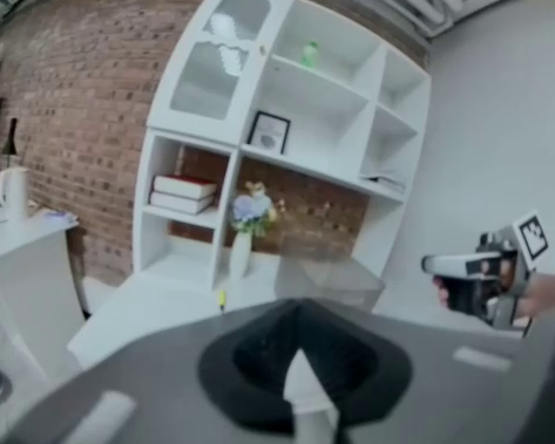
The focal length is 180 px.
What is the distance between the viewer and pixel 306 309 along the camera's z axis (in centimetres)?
9.9

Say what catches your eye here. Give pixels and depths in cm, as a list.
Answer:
- box (325, 279): 76.8 cm
- screwdriver (222, 298): 58.3 cm

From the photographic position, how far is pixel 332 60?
25.65 inches

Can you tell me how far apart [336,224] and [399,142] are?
0.546m

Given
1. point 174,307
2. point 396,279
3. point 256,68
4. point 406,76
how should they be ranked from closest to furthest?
point 256,68 < point 174,307 < point 406,76 < point 396,279

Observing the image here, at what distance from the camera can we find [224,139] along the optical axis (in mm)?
478

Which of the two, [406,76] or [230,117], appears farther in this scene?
[406,76]

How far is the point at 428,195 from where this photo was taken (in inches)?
30.56

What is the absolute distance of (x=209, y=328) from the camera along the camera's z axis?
6.7 centimetres

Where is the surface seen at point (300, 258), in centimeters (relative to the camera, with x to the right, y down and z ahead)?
(10.0, 15.9, 75.2)

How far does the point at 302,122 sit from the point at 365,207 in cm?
60.0

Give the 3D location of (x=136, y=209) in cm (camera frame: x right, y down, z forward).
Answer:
(-46.4, -3.7, 50.7)

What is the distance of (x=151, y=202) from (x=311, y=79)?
2.281 ft

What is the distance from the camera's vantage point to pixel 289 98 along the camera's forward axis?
0.688m

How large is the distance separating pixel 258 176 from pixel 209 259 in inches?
17.86

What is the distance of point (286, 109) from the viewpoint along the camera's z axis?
2.303 feet

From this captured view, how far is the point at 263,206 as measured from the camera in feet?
1.922

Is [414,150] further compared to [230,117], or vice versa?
[414,150]
